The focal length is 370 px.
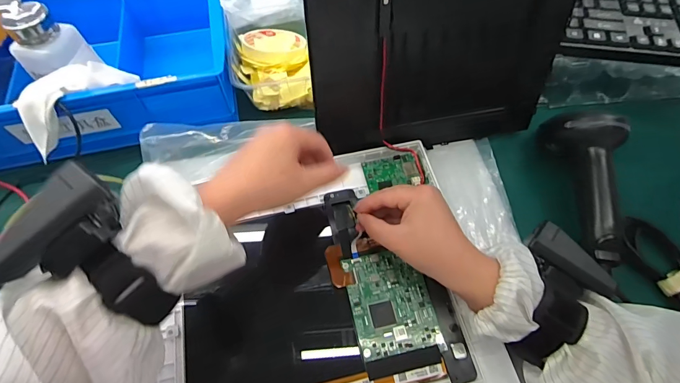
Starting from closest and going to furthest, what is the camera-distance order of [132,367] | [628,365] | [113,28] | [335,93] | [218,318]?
[132,367]
[628,365]
[335,93]
[218,318]
[113,28]

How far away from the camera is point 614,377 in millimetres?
251

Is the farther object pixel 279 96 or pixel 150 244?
pixel 279 96

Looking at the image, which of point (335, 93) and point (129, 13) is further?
point (129, 13)

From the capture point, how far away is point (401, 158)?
1.329 feet

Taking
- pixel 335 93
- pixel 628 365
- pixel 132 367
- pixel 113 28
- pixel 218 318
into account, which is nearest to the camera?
pixel 132 367

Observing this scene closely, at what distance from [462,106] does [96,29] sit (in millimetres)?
420

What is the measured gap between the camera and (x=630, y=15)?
422mm

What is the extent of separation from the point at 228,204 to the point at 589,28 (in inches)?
16.96

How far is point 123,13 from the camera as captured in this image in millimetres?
445

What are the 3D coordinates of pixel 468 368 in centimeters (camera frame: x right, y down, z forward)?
(10.6, 14.6, 30.7)

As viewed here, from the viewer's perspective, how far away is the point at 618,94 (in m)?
0.456

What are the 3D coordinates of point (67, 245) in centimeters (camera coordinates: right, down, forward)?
(-15.1, 3.0, 20.6)

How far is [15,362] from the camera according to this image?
0.594ft

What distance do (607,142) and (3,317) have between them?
19.14 inches

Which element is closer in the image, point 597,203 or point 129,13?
point 597,203

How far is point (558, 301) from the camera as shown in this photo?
0.277 meters

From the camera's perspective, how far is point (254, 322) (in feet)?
1.322

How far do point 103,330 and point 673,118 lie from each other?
23.99 inches

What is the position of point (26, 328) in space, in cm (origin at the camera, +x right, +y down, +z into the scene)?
(-15.9, 6.9, 18.9)

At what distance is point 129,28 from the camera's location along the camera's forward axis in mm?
451

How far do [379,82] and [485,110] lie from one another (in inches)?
5.31

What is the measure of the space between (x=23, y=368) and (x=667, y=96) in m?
0.675
